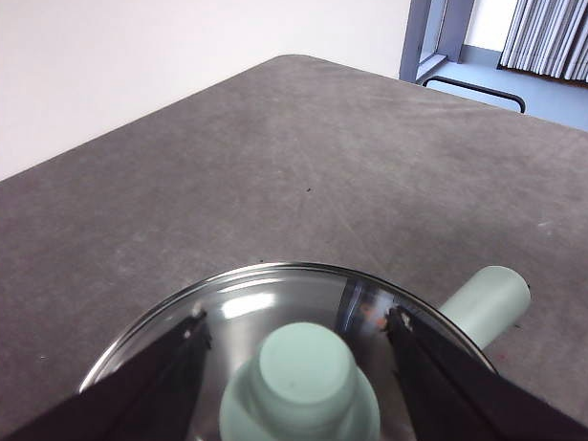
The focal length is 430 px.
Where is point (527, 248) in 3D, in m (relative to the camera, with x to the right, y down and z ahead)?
(0.238, 0.028, 0.441)

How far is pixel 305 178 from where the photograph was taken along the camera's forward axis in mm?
530

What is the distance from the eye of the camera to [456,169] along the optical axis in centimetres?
55.0

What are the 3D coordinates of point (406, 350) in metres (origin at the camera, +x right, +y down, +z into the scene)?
(0.027, 0.031, 0.104)

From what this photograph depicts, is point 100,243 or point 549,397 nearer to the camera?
point 549,397

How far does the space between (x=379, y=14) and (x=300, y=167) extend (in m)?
0.792

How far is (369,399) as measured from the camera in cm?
13.9

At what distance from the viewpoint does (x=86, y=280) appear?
1.288 ft

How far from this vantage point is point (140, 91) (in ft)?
2.019

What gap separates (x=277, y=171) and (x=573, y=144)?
0.421 m

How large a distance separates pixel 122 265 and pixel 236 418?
309mm

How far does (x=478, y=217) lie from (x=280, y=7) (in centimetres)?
55.1

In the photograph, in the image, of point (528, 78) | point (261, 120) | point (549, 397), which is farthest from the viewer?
point (528, 78)

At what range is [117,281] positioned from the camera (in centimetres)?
39.3

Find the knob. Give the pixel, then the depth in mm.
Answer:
(302, 378), 120 mm

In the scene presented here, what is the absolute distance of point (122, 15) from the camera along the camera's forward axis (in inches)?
21.67

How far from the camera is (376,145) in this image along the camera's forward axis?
59.3 centimetres
